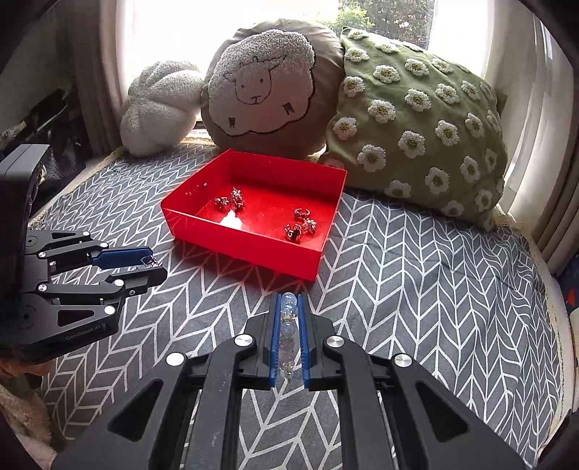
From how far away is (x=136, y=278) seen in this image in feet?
0.462

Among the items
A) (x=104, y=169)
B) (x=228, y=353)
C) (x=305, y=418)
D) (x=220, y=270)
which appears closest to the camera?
(x=228, y=353)

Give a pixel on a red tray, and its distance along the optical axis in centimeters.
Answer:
(239, 246), 23.6 centimeters

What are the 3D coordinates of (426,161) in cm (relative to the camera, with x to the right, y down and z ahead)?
(22.6, -13.0, 29.6)

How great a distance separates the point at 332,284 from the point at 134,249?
8.01 inches

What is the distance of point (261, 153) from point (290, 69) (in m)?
0.189

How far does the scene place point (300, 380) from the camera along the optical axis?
0.162 m

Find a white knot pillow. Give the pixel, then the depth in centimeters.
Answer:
(159, 105), 41.1 centimeters

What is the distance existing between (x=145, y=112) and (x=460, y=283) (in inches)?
29.06

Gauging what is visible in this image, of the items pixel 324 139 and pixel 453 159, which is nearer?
pixel 453 159

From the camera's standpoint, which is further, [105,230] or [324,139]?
[324,139]

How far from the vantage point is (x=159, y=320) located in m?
0.194

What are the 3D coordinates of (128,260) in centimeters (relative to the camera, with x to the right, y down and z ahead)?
(-14.3, 1.8, 16.2)

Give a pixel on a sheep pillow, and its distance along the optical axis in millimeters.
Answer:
(264,87), 350 millimeters

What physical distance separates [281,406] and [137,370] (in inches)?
5.52

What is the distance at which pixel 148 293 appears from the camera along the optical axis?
21.4cm

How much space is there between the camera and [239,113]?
390 millimetres

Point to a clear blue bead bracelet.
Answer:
(288, 325)

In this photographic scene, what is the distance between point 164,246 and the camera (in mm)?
268

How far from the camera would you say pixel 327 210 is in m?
0.330

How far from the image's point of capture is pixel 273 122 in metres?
0.390

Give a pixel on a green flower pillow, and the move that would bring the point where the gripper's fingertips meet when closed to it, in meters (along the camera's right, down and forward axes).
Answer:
[422,122], offset (0.222, -0.232, 0.151)
